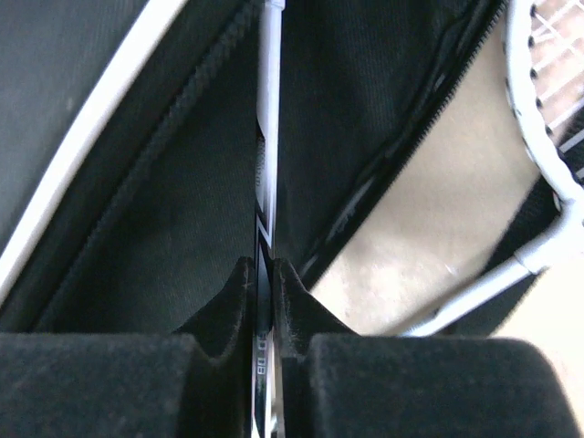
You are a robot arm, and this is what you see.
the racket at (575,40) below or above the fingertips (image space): above
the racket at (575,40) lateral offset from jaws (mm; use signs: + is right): +102
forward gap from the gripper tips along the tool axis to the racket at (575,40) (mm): 46
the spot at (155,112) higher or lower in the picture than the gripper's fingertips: higher
